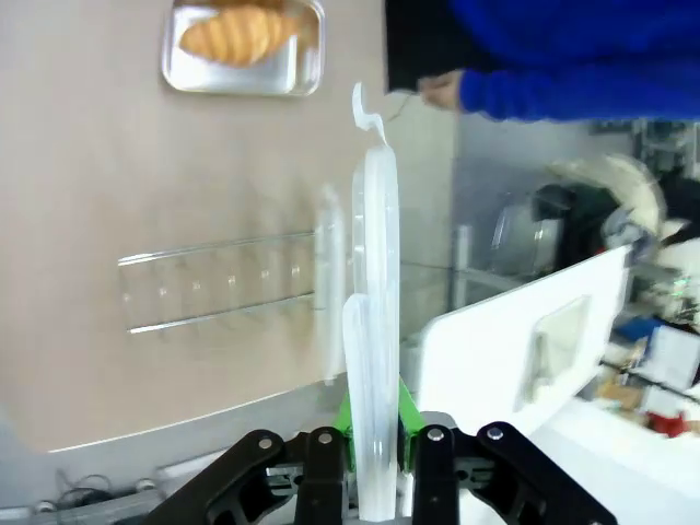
distance from camera to point (628, 128): 252.5 cm
distance from camera to point (189, 276): 45.9 cm
distance from camera to point (490, 458): 9.7 cm
distance from camera to point (504, 166): 209.1 cm
